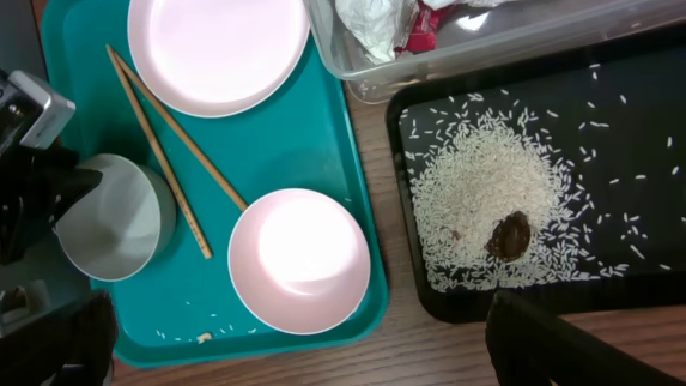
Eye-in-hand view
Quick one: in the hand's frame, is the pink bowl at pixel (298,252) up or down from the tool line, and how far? The gripper should go 5.7 inches down.
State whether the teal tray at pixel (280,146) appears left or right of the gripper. From what I can see, left.
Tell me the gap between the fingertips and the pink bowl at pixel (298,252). Approximately 10.3 inches.
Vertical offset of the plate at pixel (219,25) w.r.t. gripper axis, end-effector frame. 1.6 inches up relative to the gripper axis.
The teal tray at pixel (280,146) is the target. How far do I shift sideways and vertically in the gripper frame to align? It's 0.8 inches left and 2.5 inches down.
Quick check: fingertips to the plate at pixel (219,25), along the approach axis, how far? About 12.8 inches, forward only.
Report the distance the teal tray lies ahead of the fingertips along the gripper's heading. About 10.6 inches along the axis.
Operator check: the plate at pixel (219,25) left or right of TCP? Easy: left.
